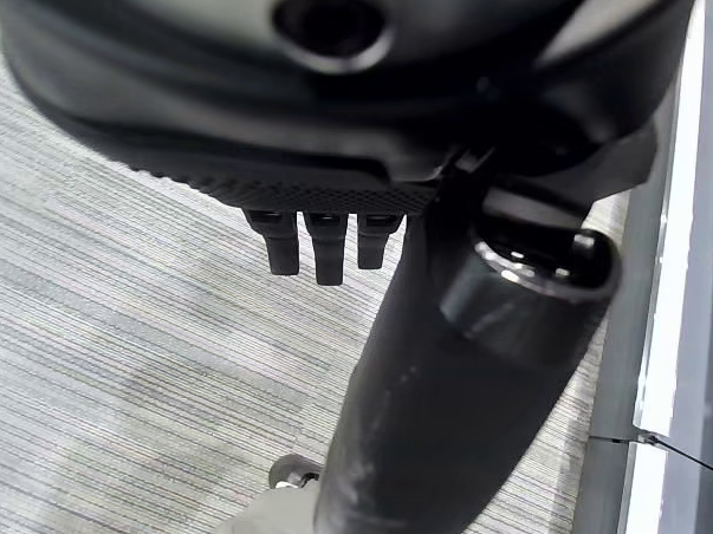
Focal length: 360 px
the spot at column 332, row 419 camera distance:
52.9 cm
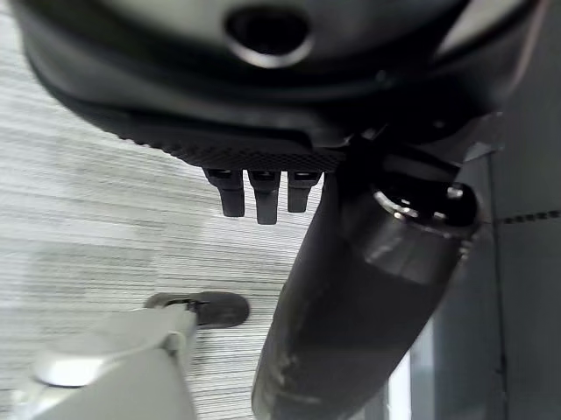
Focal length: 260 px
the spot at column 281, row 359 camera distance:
10.7 cm
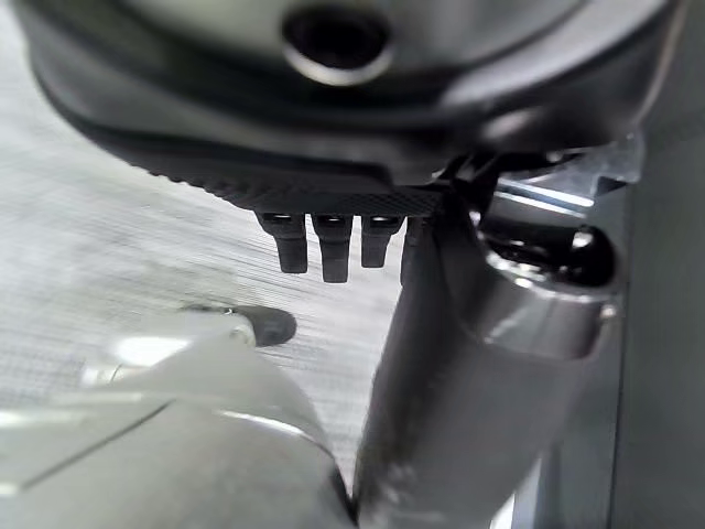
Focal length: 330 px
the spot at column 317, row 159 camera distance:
6.5 cm
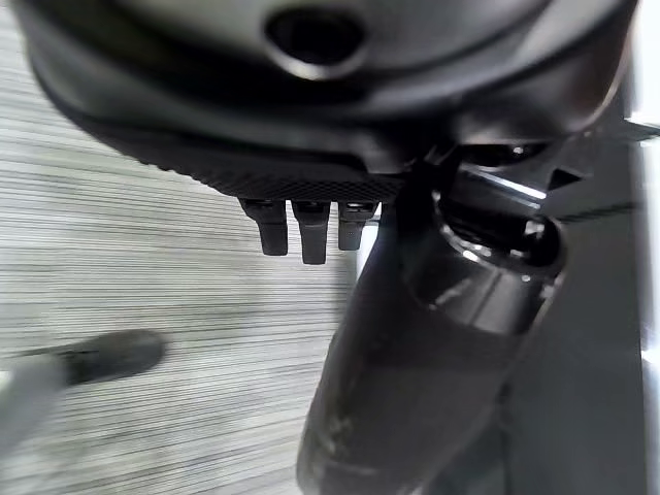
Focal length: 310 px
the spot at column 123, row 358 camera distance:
50.7 cm
